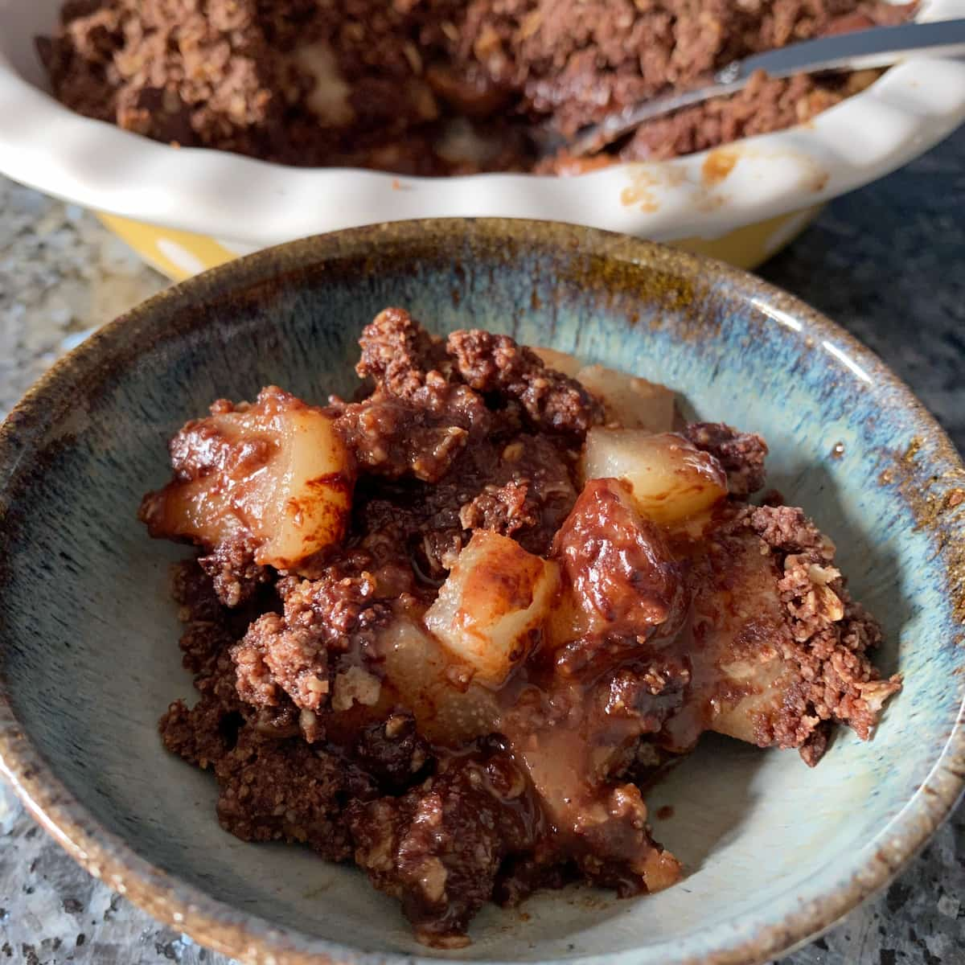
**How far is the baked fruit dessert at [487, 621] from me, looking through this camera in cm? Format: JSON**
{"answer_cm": 22.9}

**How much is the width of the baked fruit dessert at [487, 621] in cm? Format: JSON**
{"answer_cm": 10.5}

